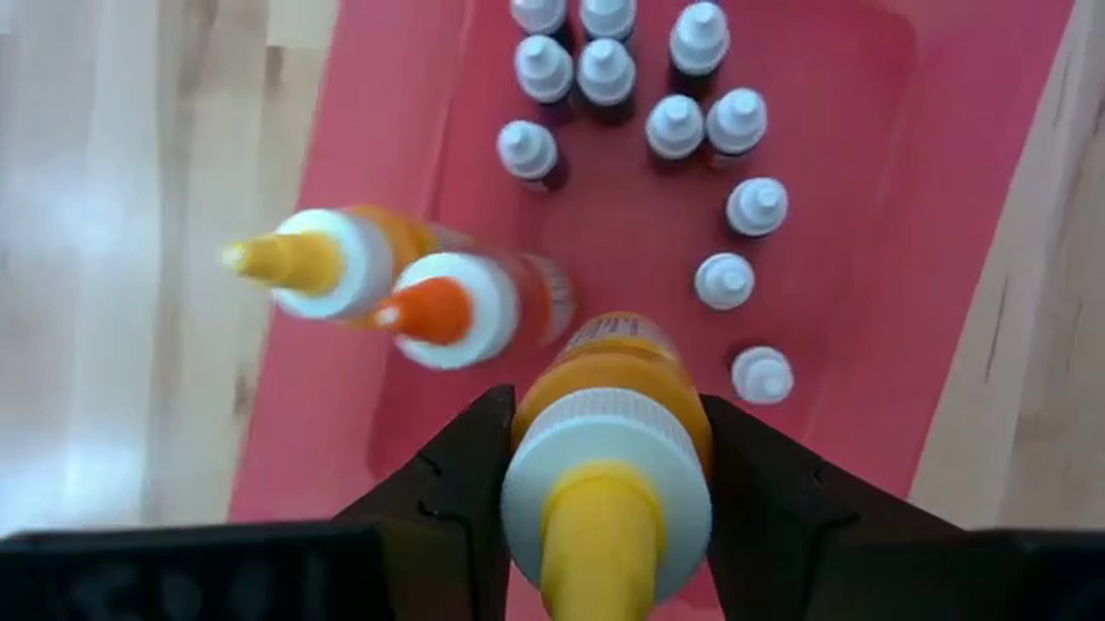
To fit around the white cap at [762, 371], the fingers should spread 18 millimeters.
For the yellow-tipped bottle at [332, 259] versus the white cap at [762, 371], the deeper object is the white cap.
